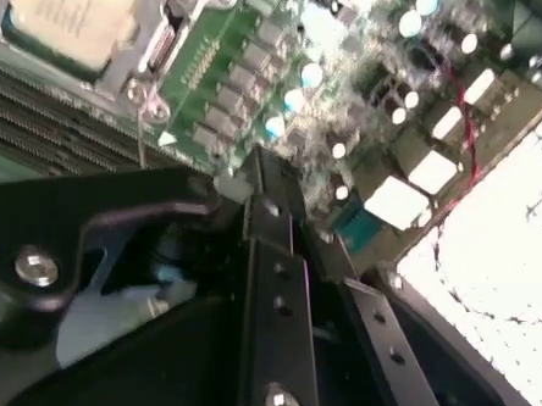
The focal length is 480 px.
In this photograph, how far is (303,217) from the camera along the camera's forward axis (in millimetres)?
132

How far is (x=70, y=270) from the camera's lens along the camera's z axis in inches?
2.81

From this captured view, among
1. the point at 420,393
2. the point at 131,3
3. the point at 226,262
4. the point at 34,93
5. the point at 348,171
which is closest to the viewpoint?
the point at 420,393

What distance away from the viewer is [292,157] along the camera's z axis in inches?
8.79

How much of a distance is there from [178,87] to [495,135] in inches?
5.06

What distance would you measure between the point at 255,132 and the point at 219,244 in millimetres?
111

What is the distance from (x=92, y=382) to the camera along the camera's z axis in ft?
0.201

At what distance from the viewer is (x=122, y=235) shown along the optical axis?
9.3 centimetres

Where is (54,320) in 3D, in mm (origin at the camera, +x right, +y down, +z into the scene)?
(-31, 17, 67)

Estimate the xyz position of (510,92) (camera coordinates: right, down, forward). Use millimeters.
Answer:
(94, -44, 196)

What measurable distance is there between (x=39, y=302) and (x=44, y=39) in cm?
14.8

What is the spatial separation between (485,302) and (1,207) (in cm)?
23.4

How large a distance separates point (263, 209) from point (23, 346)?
0.212 ft

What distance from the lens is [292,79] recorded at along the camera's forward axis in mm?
203

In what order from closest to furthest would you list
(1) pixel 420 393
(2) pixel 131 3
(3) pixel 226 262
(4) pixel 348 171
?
(1) pixel 420 393 < (3) pixel 226 262 < (2) pixel 131 3 < (4) pixel 348 171

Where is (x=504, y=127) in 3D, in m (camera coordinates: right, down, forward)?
(0.090, -0.029, 0.193)

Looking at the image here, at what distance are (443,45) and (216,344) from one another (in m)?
0.166

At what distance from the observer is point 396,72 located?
0.666 feet

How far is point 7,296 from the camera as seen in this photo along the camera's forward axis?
0.062 meters

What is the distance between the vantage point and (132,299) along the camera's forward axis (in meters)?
0.103

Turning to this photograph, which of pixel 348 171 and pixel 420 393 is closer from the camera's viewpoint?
pixel 420 393

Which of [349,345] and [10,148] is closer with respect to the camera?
[349,345]

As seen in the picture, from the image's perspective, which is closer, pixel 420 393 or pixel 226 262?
pixel 420 393
